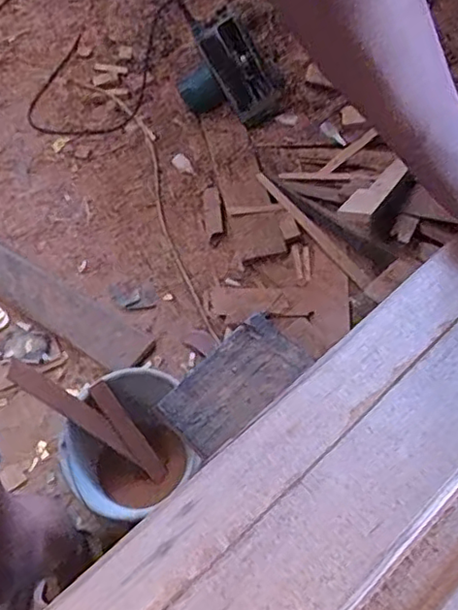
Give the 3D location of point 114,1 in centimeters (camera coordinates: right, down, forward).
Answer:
(-38.4, -101.6, 207.0)

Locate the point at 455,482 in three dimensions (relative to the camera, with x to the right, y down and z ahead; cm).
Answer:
(12.7, 9.9, 33.7)

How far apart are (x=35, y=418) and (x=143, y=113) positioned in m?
0.929

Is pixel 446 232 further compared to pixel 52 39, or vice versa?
pixel 52 39

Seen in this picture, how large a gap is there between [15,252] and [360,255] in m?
0.820

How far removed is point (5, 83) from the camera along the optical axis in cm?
190.7

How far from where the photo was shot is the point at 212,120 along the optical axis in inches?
66.16

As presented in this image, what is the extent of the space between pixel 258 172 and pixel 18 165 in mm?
660

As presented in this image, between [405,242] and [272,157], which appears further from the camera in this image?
[272,157]

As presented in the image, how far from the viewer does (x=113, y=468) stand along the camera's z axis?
3.639 feet

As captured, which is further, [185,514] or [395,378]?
[395,378]

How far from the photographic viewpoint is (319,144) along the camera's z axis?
1609 mm

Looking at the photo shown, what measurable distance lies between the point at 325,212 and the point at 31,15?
52.54 inches

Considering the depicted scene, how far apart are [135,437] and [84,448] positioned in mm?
92

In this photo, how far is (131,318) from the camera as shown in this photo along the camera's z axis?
4.547ft

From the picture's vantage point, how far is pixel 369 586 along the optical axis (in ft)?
1.010

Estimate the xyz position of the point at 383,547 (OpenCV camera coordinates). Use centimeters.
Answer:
(8.1, 12.6, 31.4)

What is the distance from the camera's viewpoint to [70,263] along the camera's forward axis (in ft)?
4.867

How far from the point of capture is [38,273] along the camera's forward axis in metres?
1.449

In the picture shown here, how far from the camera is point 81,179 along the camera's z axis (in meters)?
1.635

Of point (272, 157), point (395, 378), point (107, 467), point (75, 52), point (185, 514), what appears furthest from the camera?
point (75, 52)

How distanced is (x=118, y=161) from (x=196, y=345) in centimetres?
63.8

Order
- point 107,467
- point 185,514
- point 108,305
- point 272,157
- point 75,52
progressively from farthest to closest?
point 75,52 > point 272,157 > point 108,305 > point 107,467 > point 185,514
